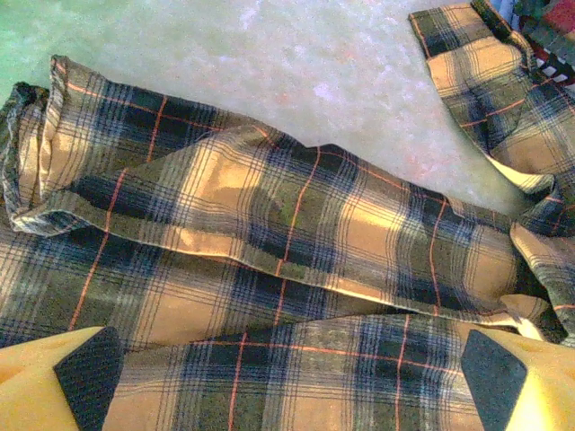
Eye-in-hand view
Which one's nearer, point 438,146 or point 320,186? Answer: point 320,186
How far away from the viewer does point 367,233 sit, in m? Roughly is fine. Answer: ~0.30 meters
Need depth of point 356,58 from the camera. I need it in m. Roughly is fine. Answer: ~0.35 meters
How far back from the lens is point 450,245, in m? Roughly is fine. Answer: ~0.33 meters
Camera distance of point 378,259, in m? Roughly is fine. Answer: ~0.30 meters
